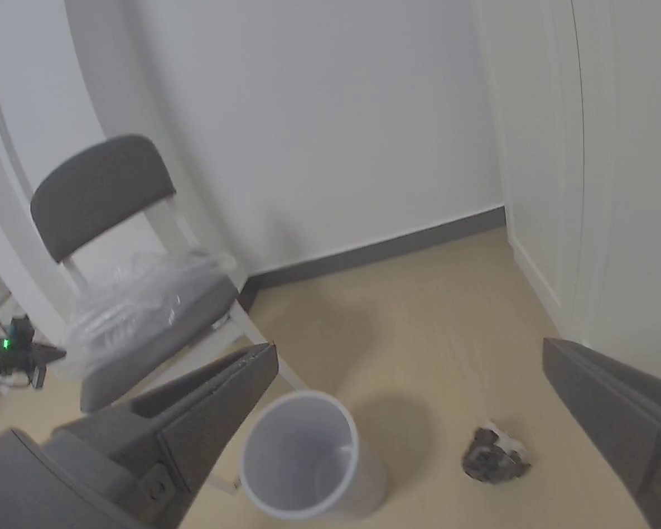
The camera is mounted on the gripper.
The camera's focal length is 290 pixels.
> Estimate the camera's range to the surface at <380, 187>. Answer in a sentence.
The distance from the camera to the surface at <380, 187> is 974 millimeters.
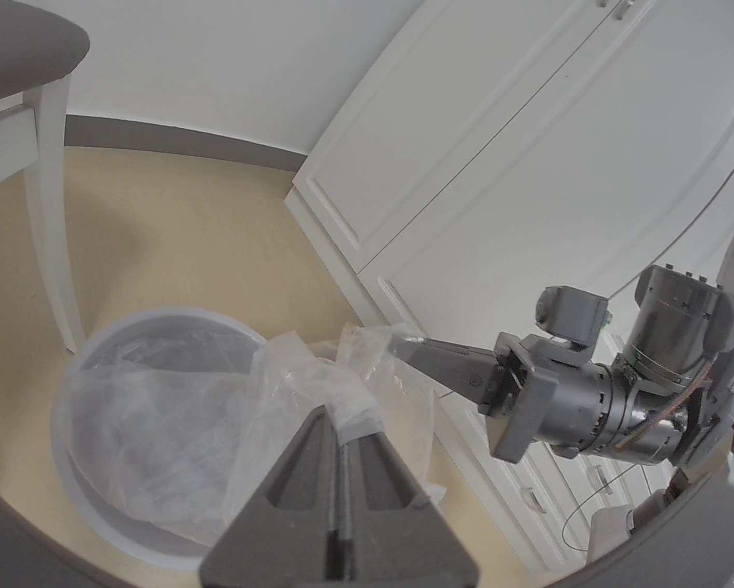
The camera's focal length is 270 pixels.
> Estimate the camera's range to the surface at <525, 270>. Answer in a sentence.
The distance from the camera to the surface at <525, 270> is 520 millimeters.
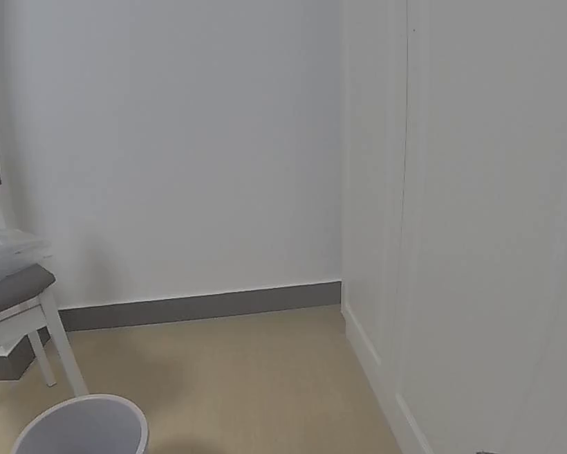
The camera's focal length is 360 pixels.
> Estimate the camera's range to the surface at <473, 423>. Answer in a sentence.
The distance from the camera to the surface at <473, 423> is 369 millimeters.
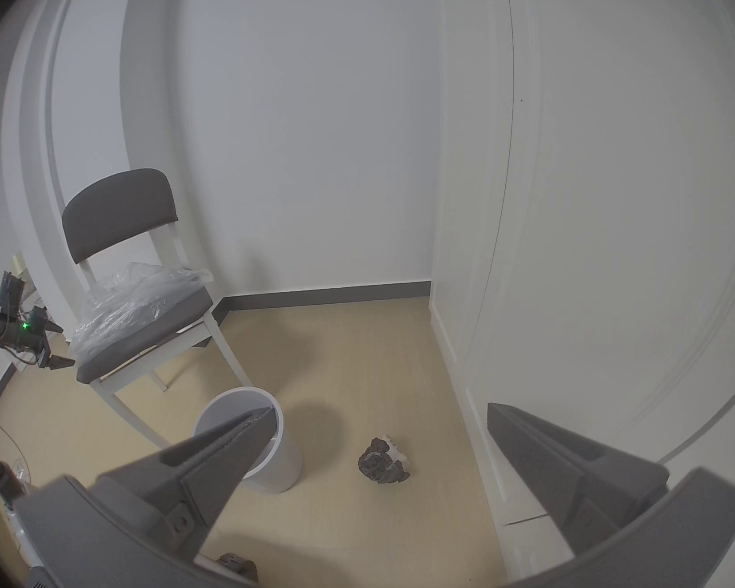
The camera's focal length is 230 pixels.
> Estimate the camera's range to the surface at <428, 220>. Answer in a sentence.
The distance from the camera to the surface at <428, 220> is 956 millimeters.
